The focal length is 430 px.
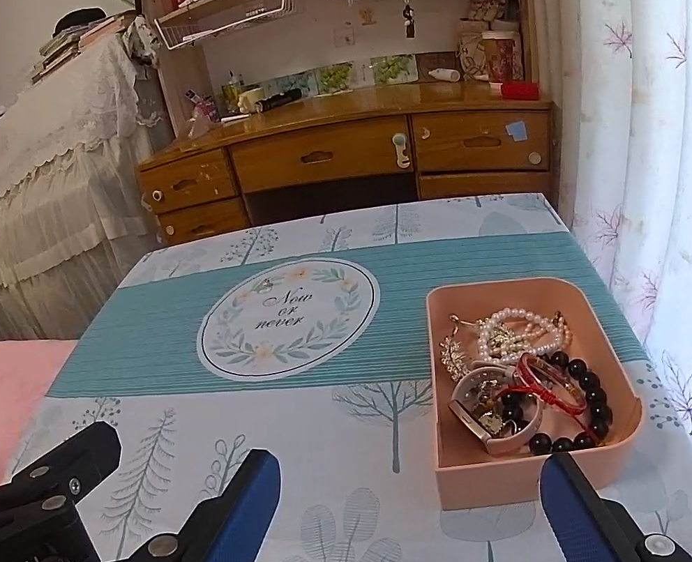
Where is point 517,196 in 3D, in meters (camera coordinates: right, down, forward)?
(0.250, -0.133, 0.592)

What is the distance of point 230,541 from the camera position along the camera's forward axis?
0.08m

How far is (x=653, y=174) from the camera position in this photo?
1.473 feet

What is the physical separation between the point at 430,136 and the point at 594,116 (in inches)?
17.99

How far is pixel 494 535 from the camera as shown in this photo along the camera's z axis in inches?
8.15

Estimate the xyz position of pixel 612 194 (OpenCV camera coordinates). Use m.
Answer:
(0.462, -0.174, 0.644)

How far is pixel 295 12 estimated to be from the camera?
136.1cm

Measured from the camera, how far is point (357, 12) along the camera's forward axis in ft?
4.38

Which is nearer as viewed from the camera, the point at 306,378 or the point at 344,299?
the point at 306,378

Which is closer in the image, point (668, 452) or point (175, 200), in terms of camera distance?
point (668, 452)

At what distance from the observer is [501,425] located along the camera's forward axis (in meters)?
0.26

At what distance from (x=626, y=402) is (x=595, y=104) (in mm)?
580

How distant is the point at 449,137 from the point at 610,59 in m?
0.49

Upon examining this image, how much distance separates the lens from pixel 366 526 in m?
0.23

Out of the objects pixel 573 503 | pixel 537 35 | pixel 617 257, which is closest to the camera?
pixel 573 503

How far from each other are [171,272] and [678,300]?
674 millimetres

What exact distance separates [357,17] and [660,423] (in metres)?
1.56

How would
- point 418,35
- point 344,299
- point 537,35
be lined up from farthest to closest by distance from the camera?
point 418,35 → point 537,35 → point 344,299

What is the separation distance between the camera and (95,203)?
1.21m

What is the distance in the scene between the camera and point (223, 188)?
1.21 m

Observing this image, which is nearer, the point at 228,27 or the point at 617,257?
the point at 617,257

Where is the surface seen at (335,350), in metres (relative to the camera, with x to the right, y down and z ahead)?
(-0.009, 0.063, 0.386)

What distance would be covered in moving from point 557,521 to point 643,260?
1.901 ft
